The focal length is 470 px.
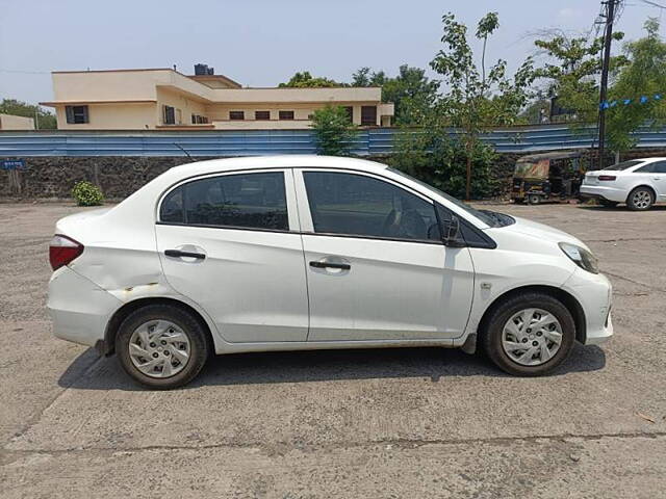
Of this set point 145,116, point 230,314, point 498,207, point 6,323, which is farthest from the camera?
point 145,116

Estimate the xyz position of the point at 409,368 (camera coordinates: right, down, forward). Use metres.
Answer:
(0.62, 0.96, 3.82)

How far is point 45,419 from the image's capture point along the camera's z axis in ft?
10.5

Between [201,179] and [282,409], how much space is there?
1.77 metres

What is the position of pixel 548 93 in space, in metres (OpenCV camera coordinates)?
(12.09, -8.77, 26.53)

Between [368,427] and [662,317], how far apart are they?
3708mm

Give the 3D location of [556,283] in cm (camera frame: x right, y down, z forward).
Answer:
(165, 25, 349)

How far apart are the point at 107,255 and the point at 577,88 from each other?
60.2 feet

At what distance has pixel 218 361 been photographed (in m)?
4.05

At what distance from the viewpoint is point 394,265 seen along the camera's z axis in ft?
11.3

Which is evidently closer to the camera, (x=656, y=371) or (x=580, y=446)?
(x=580, y=446)

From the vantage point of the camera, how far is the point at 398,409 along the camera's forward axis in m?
3.23

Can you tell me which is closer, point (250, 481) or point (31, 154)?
point (250, 481)

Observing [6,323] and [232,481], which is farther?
[6,323]

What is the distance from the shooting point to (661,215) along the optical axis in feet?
41.3

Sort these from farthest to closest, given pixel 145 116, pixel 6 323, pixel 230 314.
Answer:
pixel 145 116 > pixel 6 323 > pixel 230 314

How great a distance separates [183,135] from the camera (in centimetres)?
1747

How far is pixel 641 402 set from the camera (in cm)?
325

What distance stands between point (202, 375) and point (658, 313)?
4.66 metres

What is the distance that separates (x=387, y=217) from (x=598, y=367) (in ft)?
6.88

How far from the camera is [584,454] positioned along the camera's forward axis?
272 centimetres

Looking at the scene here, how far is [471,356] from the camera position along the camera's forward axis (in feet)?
13.3

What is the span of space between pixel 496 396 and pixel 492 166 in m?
14.3
